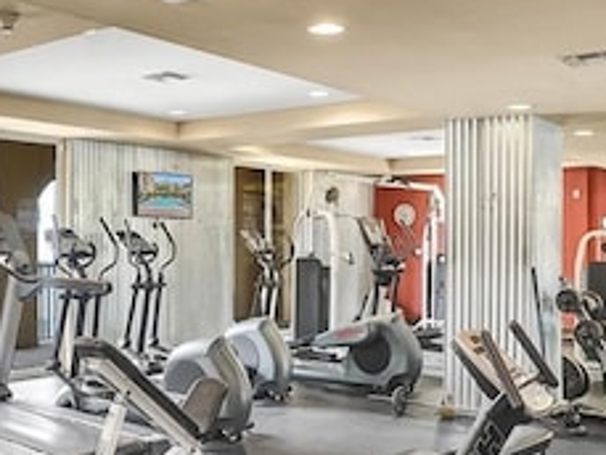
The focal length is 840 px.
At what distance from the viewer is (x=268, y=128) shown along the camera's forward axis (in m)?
8.23

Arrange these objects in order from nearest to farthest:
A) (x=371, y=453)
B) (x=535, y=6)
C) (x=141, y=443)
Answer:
(x=535, y=6)
(x=141, y=443)
(x=371, y=453)

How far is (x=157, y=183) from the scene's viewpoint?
929 cm

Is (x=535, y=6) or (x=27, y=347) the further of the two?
(x=27, y=347)

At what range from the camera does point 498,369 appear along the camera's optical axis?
2574 millimetres

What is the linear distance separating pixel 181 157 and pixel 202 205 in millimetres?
658

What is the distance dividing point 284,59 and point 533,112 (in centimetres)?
278

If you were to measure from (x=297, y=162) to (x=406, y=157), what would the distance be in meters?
1.81

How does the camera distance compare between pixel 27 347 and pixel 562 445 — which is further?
pixel 27 347

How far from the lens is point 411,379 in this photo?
714 centimetres

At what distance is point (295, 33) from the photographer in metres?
4.01

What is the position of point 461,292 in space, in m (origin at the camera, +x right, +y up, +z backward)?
(1.29, -0.54, -7.02)

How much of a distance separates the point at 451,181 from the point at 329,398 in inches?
84.9

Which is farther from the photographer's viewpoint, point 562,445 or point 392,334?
point 392,334

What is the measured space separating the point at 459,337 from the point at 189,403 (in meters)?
1.82

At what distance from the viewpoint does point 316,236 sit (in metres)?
12.0

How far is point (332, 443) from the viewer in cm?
581

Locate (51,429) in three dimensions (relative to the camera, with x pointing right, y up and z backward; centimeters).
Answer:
(-148, -119, -480)

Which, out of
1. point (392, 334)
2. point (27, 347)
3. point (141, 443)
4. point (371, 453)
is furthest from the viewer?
point (27, 347)

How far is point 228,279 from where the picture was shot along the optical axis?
10476 millimetres

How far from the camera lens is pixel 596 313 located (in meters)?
7.37

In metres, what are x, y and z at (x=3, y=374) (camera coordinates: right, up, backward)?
(-2.08, -1.02, -5.65)

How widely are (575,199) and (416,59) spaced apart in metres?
8.28
